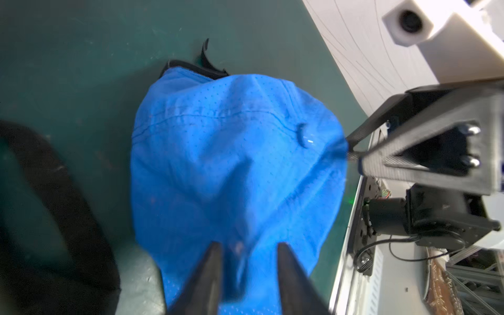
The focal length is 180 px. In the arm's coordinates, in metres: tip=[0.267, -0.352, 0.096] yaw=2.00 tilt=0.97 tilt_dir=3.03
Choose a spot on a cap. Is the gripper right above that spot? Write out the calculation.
Cap: pixel (231, 163)
Where the gripper would land: (194, 237)
Gap right in the image: about -0.016 m (as if seen from straight overhead; perspective puts the point's pixel right of the landing spot)
Gap up in the image: about 0.042 m
Image right, in the arm's axes = (cos(yaw), sin(yaw)) = (cos(2.00), sin(2.00)) = (-0.416, 0.909)
Image up, in the arm's axes = (-sin(yaw), cos(yaw)) = (-0.909, -0.416)
Move = gap right * image right + gap up * image up = -0.016 * (-0.416, 0.909) + 0.042 * (-0.909, -0.416) = (-0.032, -0.032) m
New position = tip + move = (0.267, -0.352) + (-0.032, -0.032) = (0.235, -0.384) m
Distance to move = sqrt((-0.032)^2 + (-0.032)^2) = 0.045 m
Lined up (within 0.02 m)? 0.045 >= 0.02, so no
